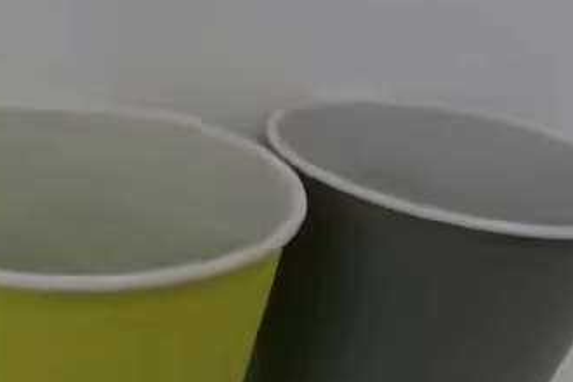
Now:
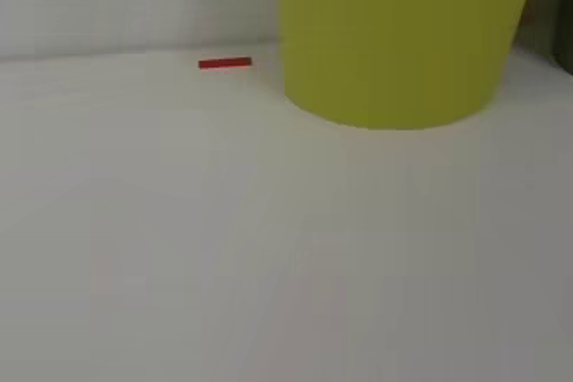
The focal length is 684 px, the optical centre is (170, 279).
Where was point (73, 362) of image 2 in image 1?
out of view
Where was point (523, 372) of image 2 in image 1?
out of view
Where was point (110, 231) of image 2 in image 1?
out of view
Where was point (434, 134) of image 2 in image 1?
out of view
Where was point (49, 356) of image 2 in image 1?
out of view
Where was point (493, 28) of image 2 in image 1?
out of view
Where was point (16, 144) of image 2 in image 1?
out of view
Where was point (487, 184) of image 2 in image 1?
out of view
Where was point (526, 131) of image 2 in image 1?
out of view
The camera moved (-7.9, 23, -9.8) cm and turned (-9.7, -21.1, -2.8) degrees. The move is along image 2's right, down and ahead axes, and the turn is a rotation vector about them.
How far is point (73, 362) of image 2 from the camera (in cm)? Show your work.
In image 1: out of view, so can't triangulate
Depth by eye ~ 30.8 cm
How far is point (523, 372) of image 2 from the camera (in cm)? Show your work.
In image 1: out of view, so can't triangulate
Depth by eye ~ 28.2 cm
